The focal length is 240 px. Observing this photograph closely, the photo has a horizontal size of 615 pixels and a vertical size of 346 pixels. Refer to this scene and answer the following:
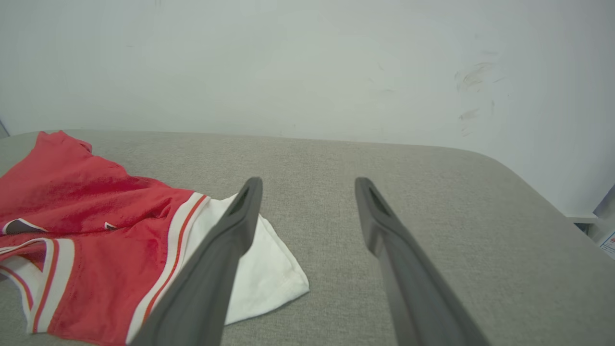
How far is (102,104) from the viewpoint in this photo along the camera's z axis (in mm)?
661

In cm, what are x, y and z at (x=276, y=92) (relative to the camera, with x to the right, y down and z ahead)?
(-7.6, -19.9, 59.7)

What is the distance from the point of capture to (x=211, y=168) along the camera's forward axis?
348mm

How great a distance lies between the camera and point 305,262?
0.719ft

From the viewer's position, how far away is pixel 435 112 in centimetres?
58.1

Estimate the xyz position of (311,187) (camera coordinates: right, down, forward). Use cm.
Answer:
(0.7, 2.2, 31.3)

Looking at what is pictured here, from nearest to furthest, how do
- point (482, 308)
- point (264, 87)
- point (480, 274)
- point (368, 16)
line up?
1. point (482, 308)
2. point (480, 274)
3. point (368, 16)
4. point (264, 87)

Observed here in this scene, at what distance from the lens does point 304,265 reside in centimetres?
21.6

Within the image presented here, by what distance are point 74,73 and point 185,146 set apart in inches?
20.88

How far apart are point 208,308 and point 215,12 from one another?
0.634 meters

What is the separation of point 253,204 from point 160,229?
0.182m

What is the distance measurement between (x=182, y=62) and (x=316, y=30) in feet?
1.125

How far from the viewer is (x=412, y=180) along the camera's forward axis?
341mm

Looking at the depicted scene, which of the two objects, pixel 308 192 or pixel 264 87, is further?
pixel 264 87

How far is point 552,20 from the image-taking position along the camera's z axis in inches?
18.13

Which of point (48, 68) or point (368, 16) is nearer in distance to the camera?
point (368, 16)

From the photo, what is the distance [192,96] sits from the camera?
0.623m

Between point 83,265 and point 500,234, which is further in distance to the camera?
point 500,234

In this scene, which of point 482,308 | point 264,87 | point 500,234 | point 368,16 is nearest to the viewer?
point 482,308

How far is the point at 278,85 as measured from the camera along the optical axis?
58.7 centimetres

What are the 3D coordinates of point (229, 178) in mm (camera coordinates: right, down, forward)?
(-107, 11, 326)

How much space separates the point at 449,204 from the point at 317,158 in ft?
0.651

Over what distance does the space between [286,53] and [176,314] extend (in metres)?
0.585
